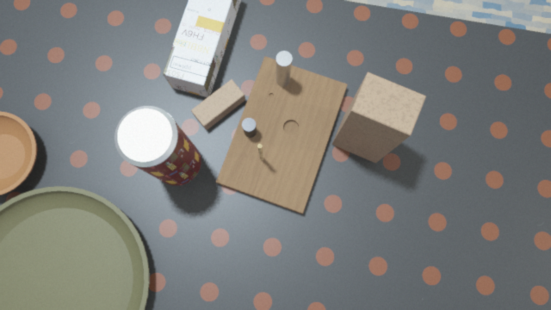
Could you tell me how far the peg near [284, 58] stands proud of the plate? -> 62 millimeters
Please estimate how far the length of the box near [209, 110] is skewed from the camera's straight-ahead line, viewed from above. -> 50°
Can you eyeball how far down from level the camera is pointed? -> 79°
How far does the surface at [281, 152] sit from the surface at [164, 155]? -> 158 millimeters
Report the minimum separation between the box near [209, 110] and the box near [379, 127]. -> 111 millimeters
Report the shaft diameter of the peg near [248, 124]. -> 14 millimeters
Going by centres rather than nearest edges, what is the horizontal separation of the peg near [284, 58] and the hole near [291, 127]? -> 56 millimeters
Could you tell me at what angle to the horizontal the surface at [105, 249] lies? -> 0°
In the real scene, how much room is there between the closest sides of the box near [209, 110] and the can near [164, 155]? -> 21 millimeters
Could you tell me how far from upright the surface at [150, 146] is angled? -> 90°
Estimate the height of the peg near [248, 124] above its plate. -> 30 millimeters
